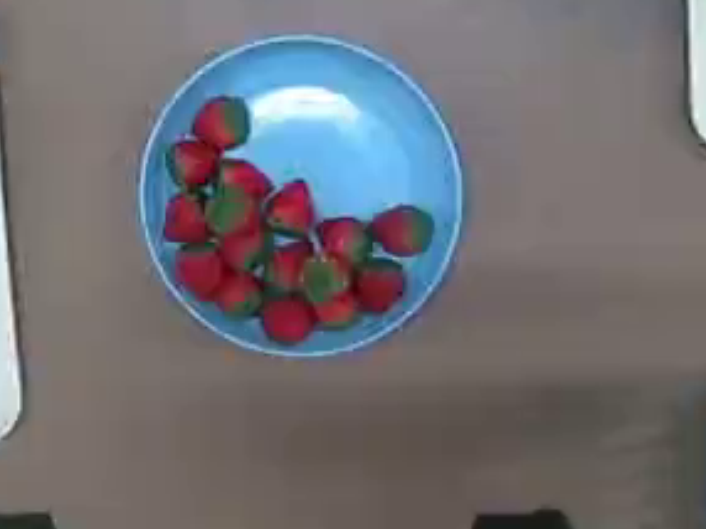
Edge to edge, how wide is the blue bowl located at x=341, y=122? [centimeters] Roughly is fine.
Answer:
20 cm
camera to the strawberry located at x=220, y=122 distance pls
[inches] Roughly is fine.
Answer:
23 in
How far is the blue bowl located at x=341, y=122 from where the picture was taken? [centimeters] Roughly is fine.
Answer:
60 cm
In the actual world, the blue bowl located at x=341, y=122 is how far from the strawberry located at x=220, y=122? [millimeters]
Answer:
77 mm
